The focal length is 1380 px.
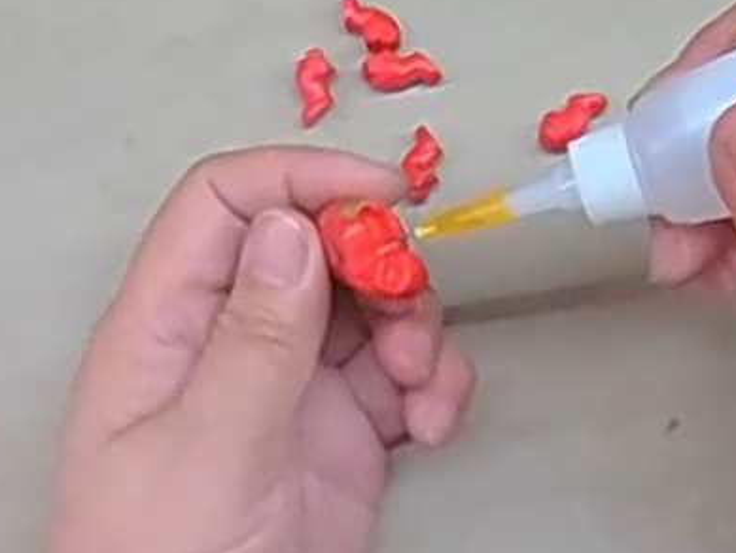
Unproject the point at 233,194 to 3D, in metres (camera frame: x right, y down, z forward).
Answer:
(-0.027, -0.016, 0.274)

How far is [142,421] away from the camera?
0.256 m

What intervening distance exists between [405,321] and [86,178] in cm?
9.1

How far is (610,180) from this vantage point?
0.244 metres

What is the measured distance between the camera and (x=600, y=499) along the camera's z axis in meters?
0.315

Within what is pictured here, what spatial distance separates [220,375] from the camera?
25.8 centimetres

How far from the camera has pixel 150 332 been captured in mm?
265

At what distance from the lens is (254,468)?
0.827ft

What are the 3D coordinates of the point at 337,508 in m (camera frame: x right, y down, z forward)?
(-0.006, 0.048, 0.290)

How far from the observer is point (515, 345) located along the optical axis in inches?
12.58

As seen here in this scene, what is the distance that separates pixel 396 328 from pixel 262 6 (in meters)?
0.106

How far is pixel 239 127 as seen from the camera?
0.331 m

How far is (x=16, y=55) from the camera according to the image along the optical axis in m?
0.334

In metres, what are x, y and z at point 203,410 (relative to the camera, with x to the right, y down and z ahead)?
(-0.030, 0.024, 0.253)

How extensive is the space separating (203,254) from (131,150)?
0.065 meters
